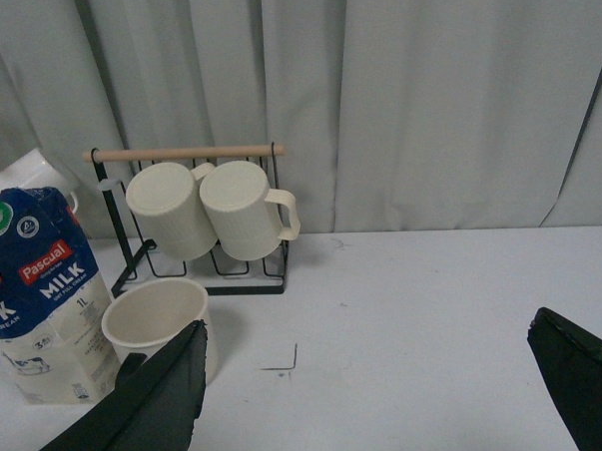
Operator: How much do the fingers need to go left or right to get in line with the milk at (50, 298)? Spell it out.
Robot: Left by two hundred twenty-two millimetres
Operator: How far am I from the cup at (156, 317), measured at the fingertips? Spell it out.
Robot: Three hundred sixty-eight millimetres
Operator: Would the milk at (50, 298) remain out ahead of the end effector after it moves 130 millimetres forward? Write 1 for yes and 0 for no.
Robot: 1
